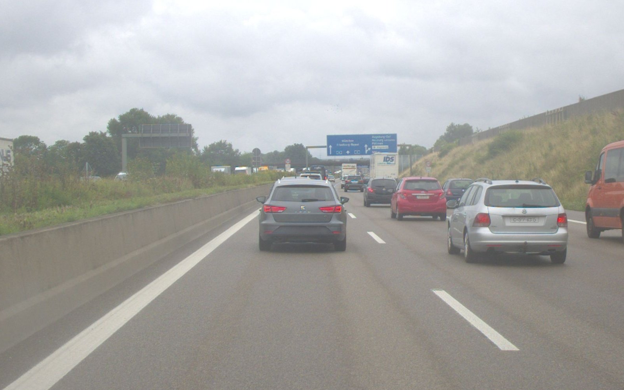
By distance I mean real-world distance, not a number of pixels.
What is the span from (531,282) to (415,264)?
4054 millimetres

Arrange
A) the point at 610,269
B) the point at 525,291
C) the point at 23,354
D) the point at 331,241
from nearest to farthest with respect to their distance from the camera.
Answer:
the point at 23,354 → the point at 525,291 → the point at 610,269 → the point at 331,241

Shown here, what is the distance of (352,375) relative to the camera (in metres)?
10.3

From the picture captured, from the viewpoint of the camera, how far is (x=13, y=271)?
11.8 m

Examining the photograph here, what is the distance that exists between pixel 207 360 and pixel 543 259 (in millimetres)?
11189

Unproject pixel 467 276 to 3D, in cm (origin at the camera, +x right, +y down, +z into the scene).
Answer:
(236, 123, 2035)

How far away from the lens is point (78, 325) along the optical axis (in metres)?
13.4

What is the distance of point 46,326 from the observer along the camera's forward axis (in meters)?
12.6

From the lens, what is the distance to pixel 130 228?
19.3 metres

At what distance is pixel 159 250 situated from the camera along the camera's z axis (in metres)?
22.0

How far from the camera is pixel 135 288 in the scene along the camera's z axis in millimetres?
17687

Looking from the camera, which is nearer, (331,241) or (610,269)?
(610,269)

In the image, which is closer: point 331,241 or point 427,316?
point 427,316

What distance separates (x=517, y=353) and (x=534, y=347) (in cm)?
24

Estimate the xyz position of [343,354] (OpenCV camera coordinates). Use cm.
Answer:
(26, 133, 1126)

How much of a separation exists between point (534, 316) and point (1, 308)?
6.08 meters

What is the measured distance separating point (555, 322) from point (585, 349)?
85.7 inches

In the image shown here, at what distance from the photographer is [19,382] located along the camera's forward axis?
32.0ft

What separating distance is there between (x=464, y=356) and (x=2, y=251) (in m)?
4.03

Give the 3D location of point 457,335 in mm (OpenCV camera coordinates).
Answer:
(1389, 1335, 12821)

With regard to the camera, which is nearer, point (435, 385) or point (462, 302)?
point (435, 385)

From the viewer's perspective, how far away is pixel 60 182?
24240 mm

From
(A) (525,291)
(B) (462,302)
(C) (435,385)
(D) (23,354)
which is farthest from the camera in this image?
(A) (525,291)
